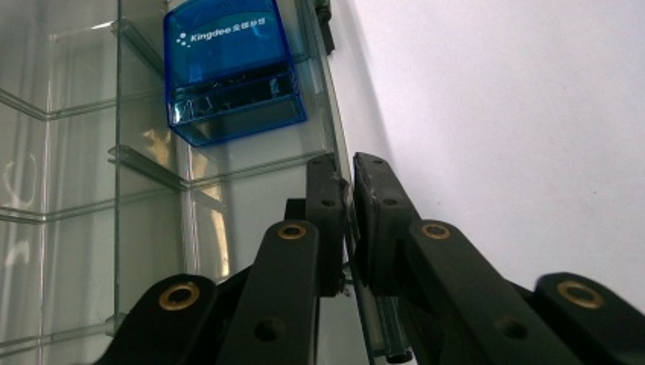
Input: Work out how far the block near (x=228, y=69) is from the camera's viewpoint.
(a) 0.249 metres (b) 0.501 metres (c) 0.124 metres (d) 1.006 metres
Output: c
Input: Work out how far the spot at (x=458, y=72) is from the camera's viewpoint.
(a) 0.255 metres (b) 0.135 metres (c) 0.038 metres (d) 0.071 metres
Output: b
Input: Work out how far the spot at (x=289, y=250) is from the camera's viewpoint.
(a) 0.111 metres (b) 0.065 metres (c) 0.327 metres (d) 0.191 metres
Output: b
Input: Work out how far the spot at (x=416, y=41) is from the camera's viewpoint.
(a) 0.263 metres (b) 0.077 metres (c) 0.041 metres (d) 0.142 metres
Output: d
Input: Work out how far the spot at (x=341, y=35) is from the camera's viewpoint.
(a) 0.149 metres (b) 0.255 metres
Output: a
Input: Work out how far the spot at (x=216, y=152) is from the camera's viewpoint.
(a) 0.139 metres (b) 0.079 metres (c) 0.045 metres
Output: a
